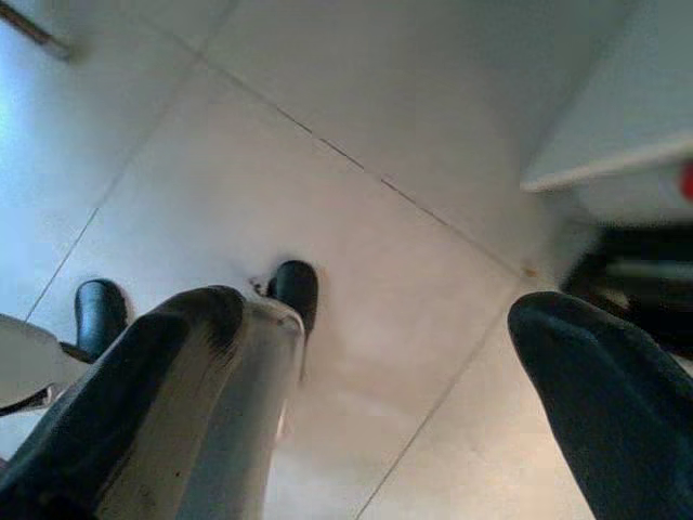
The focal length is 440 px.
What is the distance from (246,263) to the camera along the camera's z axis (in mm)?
646

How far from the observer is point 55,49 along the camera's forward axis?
2.046 ft

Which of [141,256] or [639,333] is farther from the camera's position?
[141,256]

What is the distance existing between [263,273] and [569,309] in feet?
1.925

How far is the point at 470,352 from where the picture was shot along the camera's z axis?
655mm

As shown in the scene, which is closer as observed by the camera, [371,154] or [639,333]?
[639,333]

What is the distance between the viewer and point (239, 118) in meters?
0.635

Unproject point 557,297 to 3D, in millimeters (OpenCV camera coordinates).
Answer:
(44, 9, 90)

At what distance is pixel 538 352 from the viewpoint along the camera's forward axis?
3.52 inches

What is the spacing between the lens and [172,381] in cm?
6.7

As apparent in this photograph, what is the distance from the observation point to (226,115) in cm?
63.5

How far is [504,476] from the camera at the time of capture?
0.669 m

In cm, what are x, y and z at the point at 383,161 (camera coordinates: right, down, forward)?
(5.6, -13.8, 64.0)

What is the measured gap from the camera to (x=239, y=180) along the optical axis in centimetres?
64.0

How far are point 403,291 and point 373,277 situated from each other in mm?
50

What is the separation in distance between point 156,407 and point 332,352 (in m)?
0.602

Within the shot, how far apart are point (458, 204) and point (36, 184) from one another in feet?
2.046

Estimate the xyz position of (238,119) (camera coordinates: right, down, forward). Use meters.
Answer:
(-0.155, -0.199, 0.635)

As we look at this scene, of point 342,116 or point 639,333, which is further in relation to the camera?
point 342,116

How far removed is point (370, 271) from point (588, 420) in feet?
1.882

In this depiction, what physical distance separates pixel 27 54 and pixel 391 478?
2.691 feet
